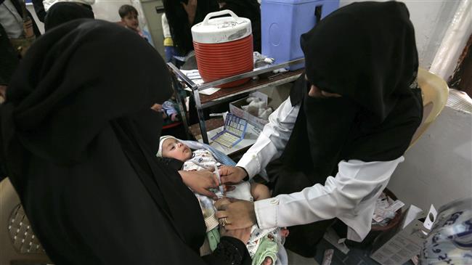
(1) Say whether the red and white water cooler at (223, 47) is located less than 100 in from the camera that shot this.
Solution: Yep.
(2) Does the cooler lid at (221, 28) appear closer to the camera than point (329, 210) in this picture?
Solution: Nope.
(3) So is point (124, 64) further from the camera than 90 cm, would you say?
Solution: Nope.
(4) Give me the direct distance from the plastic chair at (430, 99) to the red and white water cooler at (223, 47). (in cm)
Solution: ~84 cm.
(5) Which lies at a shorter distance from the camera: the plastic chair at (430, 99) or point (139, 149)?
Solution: Point (139, 149).
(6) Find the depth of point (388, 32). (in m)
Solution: ~0.73 m.
